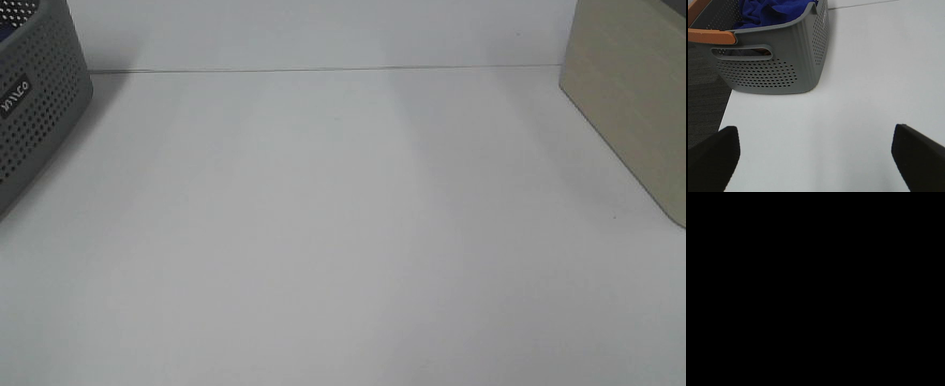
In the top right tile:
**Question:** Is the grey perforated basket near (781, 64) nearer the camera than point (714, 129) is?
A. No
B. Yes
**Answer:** B. Yes

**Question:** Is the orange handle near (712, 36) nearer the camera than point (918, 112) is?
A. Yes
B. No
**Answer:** A. Yes

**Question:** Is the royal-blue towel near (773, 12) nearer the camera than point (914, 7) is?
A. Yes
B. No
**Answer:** A. Yes

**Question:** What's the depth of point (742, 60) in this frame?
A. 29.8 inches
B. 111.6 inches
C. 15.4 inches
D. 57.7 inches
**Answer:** C. 15.4 inches

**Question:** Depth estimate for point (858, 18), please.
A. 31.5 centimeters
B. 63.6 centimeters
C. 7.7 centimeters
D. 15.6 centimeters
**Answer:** B. 63.6 centimeters

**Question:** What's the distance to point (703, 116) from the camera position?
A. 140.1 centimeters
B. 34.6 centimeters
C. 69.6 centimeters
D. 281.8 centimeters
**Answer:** A. 140.1 centimeters

